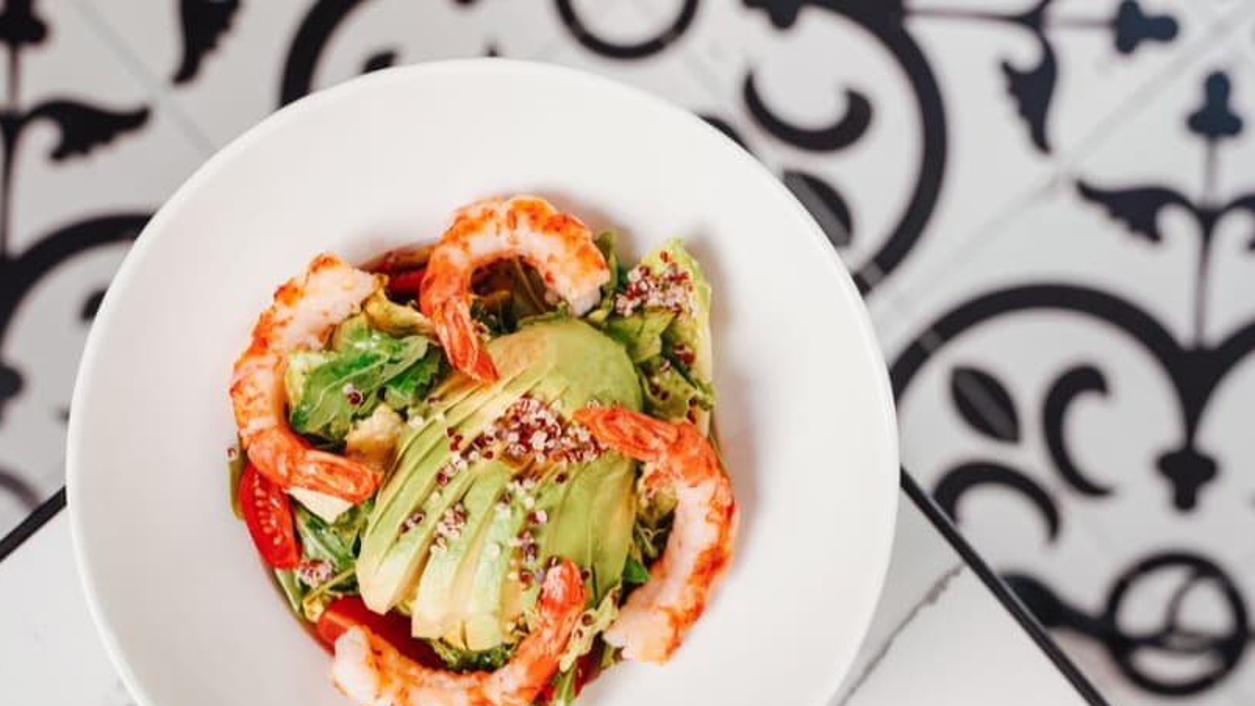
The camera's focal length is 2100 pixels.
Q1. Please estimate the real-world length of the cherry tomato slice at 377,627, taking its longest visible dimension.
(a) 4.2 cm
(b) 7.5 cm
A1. (a)

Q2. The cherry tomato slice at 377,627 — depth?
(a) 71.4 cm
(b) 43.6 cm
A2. (a)

